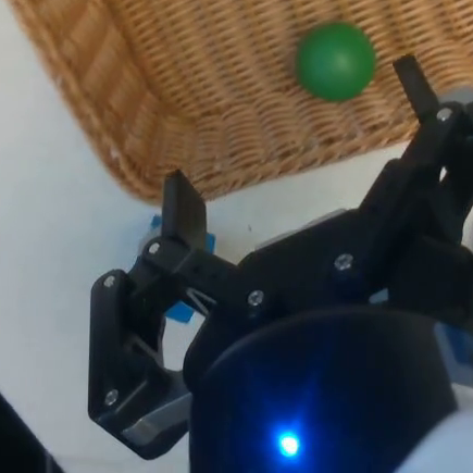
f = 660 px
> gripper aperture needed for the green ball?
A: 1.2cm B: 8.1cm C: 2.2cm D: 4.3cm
D
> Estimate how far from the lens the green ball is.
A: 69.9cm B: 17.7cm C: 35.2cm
C
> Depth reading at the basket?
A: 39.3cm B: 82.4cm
A
